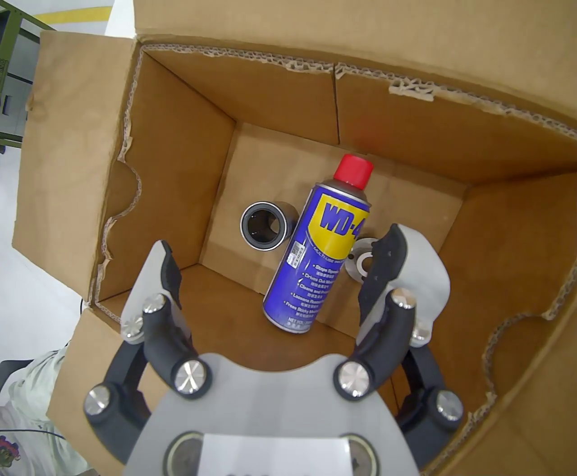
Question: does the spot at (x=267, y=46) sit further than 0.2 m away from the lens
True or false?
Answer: False.

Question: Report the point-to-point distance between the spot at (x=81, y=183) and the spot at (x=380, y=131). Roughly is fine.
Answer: About 0.25 m.

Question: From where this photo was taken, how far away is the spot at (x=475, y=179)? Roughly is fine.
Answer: About 0.19 m.

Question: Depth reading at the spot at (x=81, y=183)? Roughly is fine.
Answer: About 0.17 m.

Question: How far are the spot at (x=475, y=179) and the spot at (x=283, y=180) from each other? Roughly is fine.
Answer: About 0.20 m.

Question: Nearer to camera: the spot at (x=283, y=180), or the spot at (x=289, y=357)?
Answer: The spot at (x=289, y=357).

